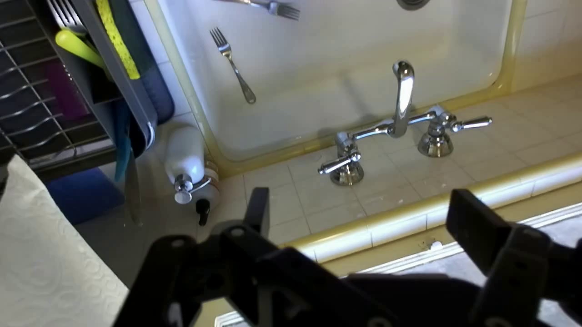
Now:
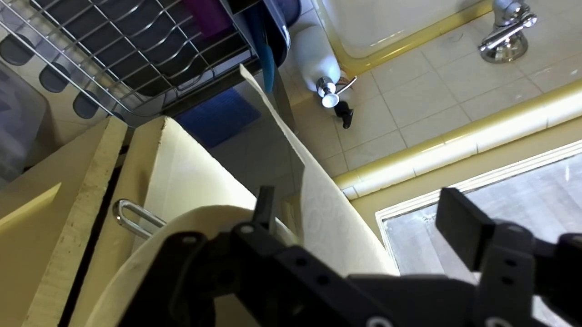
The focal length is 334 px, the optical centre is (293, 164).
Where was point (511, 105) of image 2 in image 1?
[344, 222]
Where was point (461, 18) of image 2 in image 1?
[321, 143]
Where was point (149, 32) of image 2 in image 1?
[7, 102]
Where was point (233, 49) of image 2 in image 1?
[101, 133]
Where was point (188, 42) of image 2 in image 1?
[51, 119]
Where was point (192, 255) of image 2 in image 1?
on the gripper
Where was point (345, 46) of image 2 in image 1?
[221, 148]
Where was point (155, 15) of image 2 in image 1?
[17, 87]
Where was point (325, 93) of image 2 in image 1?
[180, 190]
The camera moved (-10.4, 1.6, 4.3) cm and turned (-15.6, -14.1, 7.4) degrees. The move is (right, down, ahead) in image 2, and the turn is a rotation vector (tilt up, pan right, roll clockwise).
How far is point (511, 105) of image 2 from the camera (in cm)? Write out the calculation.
Same point in image 1: (344, 222)
Lens distortion: small
Without the rotation = (344, 222) rotated by (15.6, 14.1, -7.4) degrees = (434, 118)
Shift in x = 434 − 511 = -77 px
Pixels from centre = 434 − 293 = 141 px
Depth = (focal length × move right − pixels from centre × move ahead) ÷ shift = (334 × (-10.4) − 141 × 4.3) ÷ (-77) = (-3473.6 − 606.3) ÷ (-77) = -4079.9 ÷ (-77) = 53.0 cm
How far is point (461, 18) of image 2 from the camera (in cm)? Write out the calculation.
Same point in image 1: (321, 143)
Lens distortion: small
Without the rotation = (321, 143) rotated by (15.6, 14.1, -7.4) degrees = (402, 34)
Shift in x = 402 − 461 = -59 px
Pixels from centre = 402 − 293 = 109 px
Depth = (focal length × move right − pixels from centre × move ahead) ÷ shift = (334 × (-10.4) − 109 × 4.3) ÷ (-59) = (-3473.6 − 468.7) ÷ (-59) = -3942.3 ÷ (-59) = 66.8 cm
